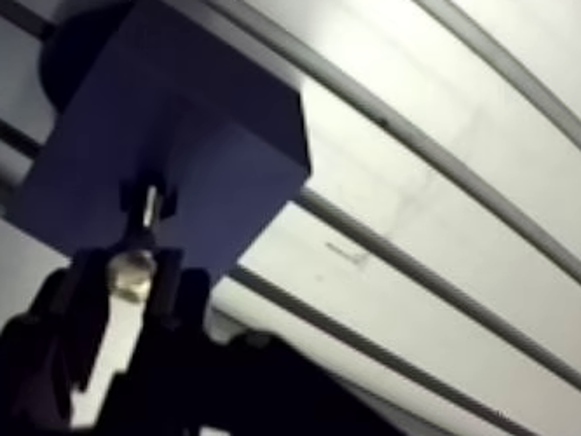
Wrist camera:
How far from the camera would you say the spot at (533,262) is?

around 313mm

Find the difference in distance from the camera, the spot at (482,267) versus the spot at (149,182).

around 111mm

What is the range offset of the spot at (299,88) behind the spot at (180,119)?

around 69mm

